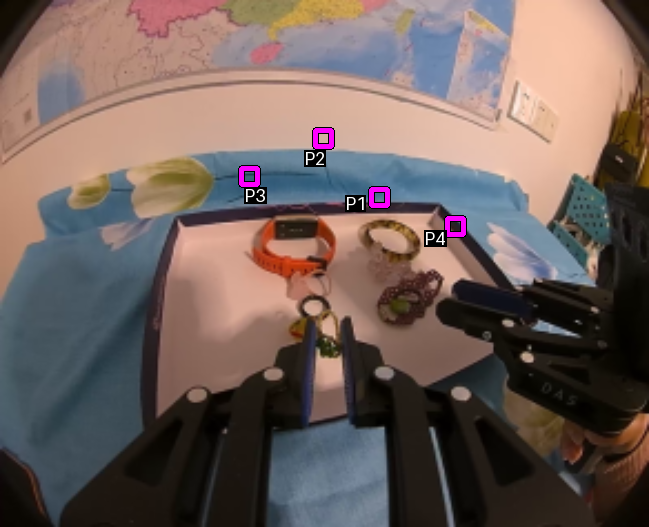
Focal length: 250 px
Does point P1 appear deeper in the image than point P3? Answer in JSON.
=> {"result": true}
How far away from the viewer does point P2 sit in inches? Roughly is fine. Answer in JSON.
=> {"result_in": 12}
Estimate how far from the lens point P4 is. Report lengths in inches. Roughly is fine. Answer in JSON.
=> {"result_in": 10}
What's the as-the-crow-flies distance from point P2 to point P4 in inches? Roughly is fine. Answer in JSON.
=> {"result_in": 8}
